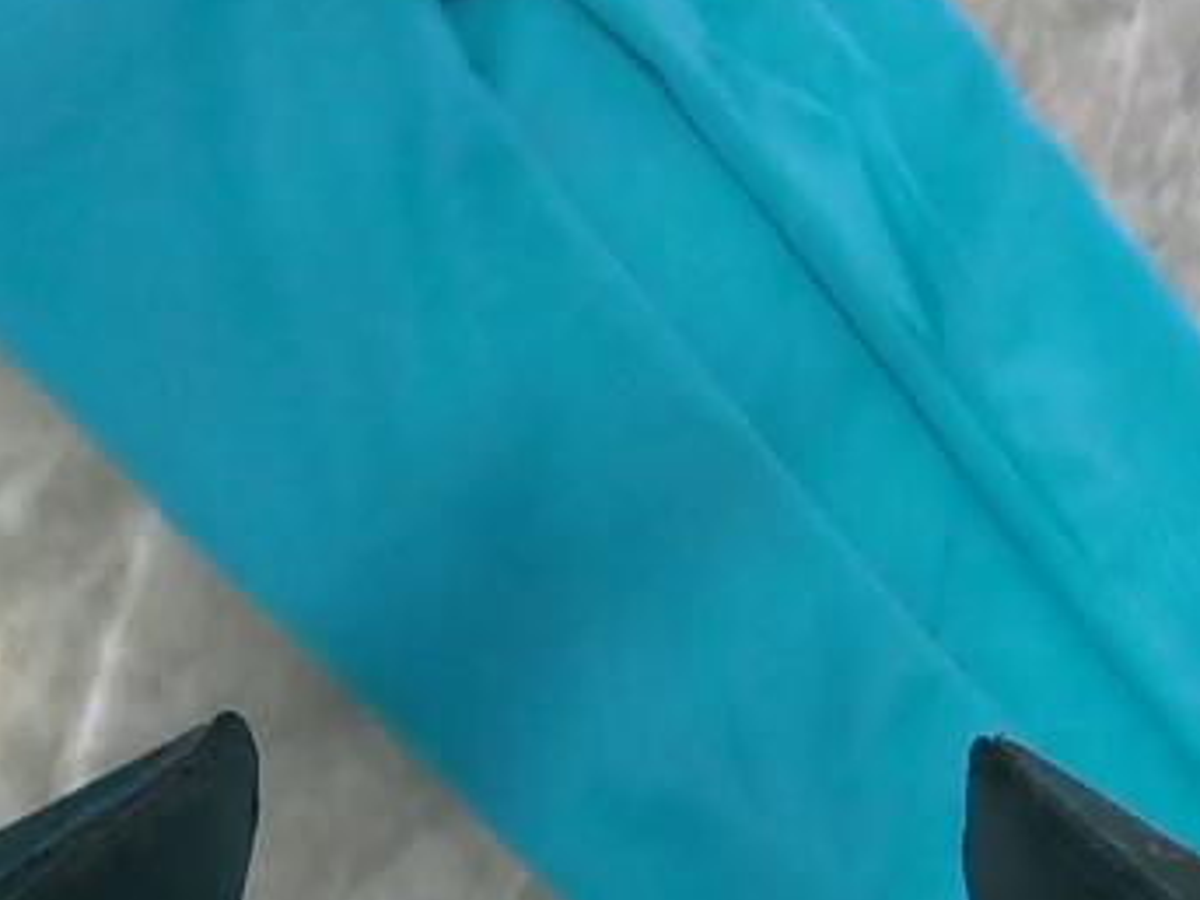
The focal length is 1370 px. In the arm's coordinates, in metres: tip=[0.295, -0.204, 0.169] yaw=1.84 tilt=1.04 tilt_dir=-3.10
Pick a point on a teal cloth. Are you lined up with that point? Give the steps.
Teal cloth: at (467, 152)
Spot straight below the gripper: (372, 762)
Offset right in the image ≈ 0.010 m
Offset up in the image ≈ 0.129 m
Image right, in the arm's axes = (cos(yaw), sin(yaw)) = (cos(1.84), sin(1.84)) = (-0.266, 0.964)
Image up, in the arm's axes = (-sin(yaw), cos(yaw)) = (-0.964, -0.266)
Move = offset right · image right + offset up · image up = 0.010 · (-0.266, 0.964) + 0.129 · (-0.964, -0.266) = (-0.127, -0.025) m
New position = tip + move = (0.295, -0.204) + (-0.127, -0.025) = (0.168, -0.229) m
Distance to move = √((-0.127)² + (-0.025)²) = 0.129 m
Lined up (within 0.02 m)? 0.129 ≥ 0.02, so no
